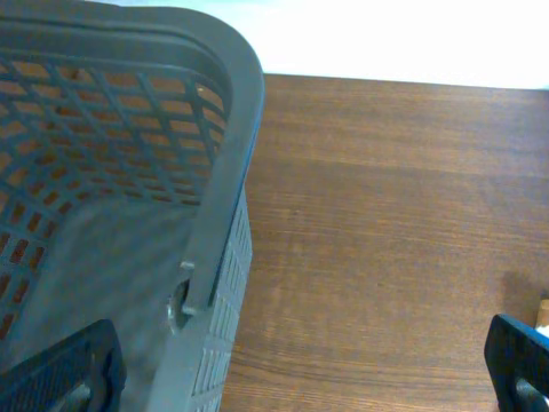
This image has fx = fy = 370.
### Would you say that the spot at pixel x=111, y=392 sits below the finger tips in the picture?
yes

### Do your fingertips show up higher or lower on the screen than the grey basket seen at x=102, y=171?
lower

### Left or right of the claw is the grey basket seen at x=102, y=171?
left

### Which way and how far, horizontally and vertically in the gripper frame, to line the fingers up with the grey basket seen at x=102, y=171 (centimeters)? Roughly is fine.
23 cm left, 7 cm down

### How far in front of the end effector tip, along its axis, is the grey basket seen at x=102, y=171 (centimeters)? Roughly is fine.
31 cm

